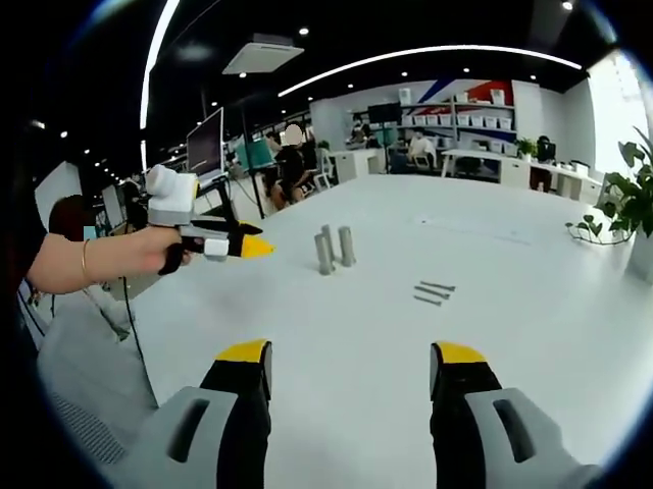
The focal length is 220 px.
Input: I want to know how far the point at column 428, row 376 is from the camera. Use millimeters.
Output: 168 mm.
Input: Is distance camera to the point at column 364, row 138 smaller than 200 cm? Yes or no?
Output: No.
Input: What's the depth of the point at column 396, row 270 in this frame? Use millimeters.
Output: 333 mm.
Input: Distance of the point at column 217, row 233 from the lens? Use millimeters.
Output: 244 mm.
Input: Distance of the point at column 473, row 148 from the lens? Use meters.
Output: 3.826 m.
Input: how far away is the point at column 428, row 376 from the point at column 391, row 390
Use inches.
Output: 1.5 in.
